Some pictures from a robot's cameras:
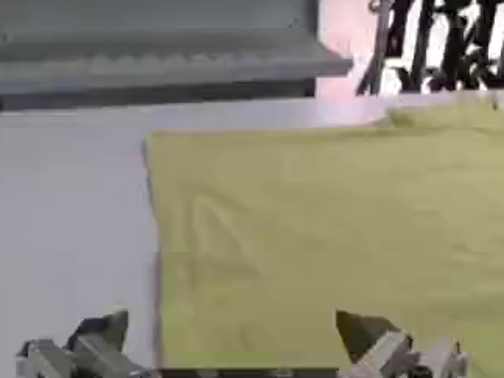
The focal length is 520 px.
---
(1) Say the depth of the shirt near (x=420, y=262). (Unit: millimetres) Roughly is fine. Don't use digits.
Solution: Three hundred fifty-four millimetres.
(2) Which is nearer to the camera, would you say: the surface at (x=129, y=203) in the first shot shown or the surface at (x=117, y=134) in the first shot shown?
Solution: The surface at (x=129, y=203) in the first shot shown.
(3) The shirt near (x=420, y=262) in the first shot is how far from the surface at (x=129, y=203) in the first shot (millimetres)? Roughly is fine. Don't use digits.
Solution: Two hundred twenty-six millimetres.
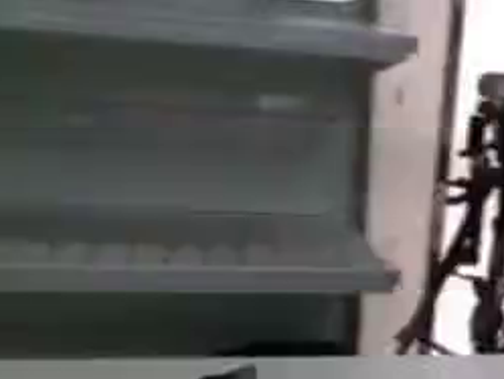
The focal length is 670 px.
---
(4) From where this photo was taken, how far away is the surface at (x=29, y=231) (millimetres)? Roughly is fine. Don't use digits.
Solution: One thousand one hundred seventy-three millimetres.
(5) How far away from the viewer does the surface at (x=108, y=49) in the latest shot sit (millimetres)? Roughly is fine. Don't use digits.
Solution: One thousand three hundred five millimetres.
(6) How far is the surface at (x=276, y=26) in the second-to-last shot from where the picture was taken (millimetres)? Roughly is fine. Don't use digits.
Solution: One thousand four hundred sixty-five millimetres.
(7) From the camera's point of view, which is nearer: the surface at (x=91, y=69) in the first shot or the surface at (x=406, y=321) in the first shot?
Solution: The surface at (x=406, y=321) in the first shot.
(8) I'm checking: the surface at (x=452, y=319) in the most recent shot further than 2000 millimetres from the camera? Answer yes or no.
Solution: No.
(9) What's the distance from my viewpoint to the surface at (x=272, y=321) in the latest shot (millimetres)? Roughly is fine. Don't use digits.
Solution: One thousand three hundred sixty millimetres.
